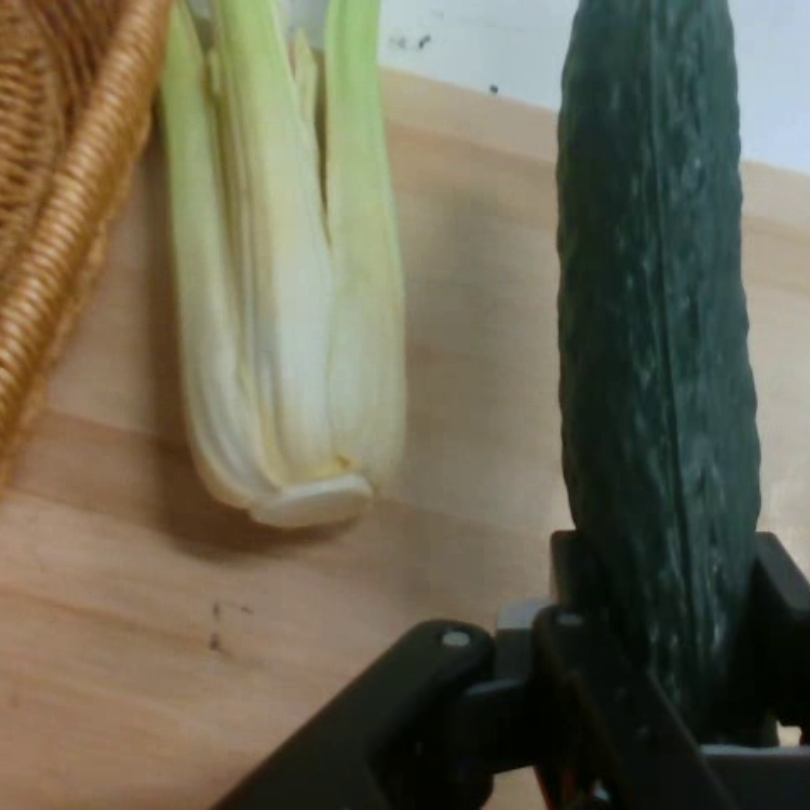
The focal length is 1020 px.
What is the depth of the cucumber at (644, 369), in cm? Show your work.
True span ~ 3.0 cm
Endpoints: (561, 373), (750, 364)
Span in pixels = sqrt((750 - 561)**2 + (373 - 364)**2) = 189 px
Depth = focal length * true span / span in pixels = 1020 * 3.0 / 189 = 16.2 cm
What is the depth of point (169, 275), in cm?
29.7
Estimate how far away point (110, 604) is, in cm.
26.4
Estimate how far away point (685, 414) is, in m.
0.154
